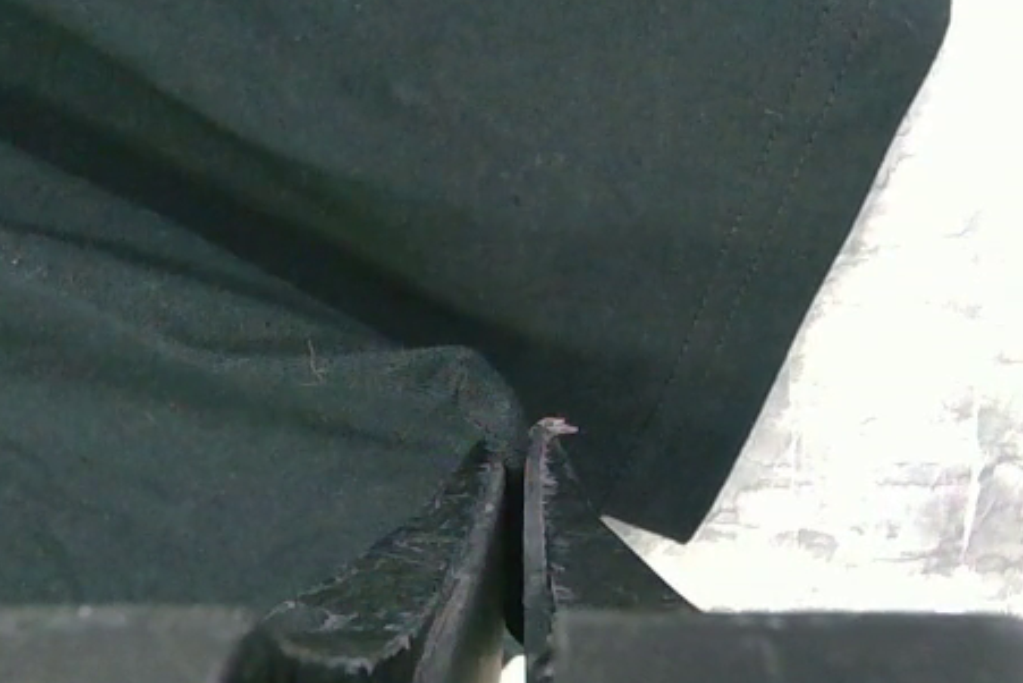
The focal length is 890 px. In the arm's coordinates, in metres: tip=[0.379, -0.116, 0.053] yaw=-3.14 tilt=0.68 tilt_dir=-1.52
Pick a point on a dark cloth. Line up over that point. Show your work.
Dark cloth: pixel (273, 155)
Going straight down, the gripper lands at: (529, 422)
Offset right in the image ≈ -0.051 m
Offset up in the image ≈ 0.050 m
Image right, in the arm's axes = (cos(yaw), sin(yaw)) = (cos(-3.14), sin(-3.14)) = (-1.000, -0.002)
Image up, in the arm's axes = (-sin(yaw), cos(yaw)) = (0.002, -1.000)
Move = offset right × image right + offset up × image up = -0.051 × (-1.000, -0.002) + 0.050 × (0.002, -1.000) = (0.051, -0.050) m
Goal = tip + move = (0.379, -0.116) + (0.051, -0.050) = (0.430, -0.166) m
Distance to move = √(0.051² + (-0.050)²) = 0.071 m
Lined up already (within 0.02 m)? 0.071 ≥ 0.02, so no
